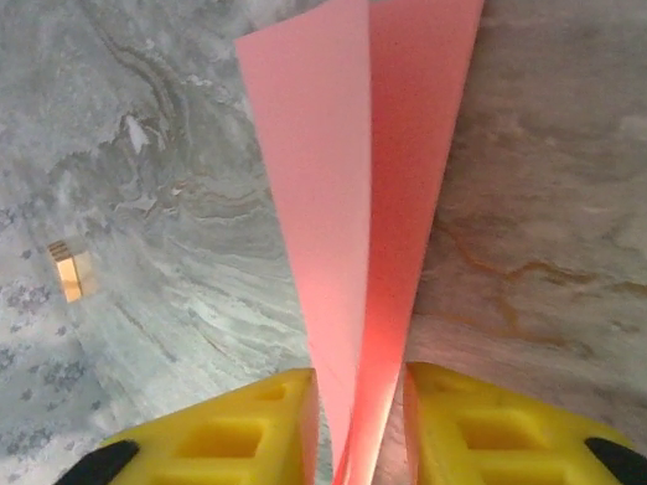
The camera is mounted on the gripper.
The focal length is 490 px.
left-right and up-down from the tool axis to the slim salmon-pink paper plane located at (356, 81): left 1 mm; up 51 mm
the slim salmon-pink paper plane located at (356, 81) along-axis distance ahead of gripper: 40 mm
